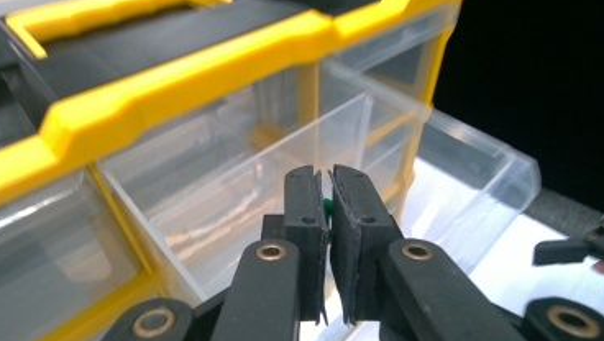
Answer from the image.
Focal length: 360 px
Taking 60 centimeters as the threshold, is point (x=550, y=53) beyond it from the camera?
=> Yes.
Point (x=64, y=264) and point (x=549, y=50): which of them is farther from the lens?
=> point (x=549, y=50)
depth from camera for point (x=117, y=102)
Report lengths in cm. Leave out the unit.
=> 12.4
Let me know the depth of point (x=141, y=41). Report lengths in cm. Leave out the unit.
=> 16.1
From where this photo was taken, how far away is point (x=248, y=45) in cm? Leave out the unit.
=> 15.7
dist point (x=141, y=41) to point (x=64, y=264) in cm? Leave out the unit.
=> 10.5
